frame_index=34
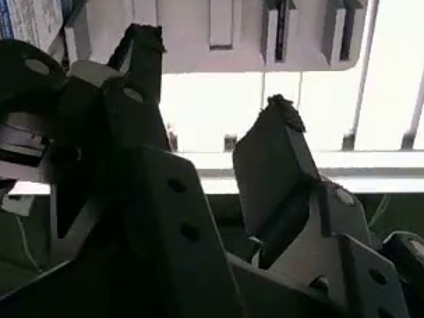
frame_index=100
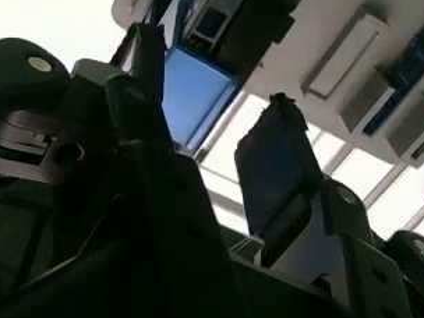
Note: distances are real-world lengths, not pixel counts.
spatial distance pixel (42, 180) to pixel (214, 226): 40 mm
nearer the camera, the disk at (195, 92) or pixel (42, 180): Pixel (42, 180)
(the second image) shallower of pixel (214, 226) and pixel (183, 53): Pixel (214, 226)
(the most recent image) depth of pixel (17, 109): 94 mm
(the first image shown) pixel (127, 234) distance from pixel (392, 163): 333 mm
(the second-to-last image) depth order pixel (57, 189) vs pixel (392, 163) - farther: Pixel (392, 163)
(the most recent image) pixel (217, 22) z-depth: 150 mm
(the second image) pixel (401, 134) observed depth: 338 mm
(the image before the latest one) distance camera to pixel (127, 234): 85 mm
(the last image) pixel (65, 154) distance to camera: 104 mm
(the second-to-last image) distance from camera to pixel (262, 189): 138 mm
